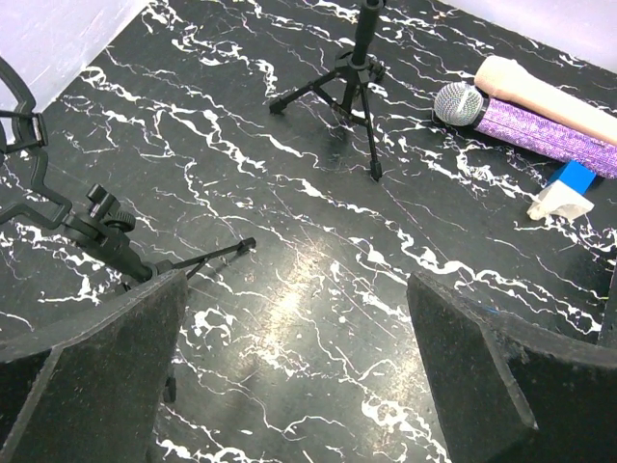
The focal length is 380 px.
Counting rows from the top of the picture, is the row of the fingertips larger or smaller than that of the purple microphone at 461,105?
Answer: larger
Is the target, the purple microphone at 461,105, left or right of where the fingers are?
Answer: right
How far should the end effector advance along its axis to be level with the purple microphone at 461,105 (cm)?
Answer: 32.9
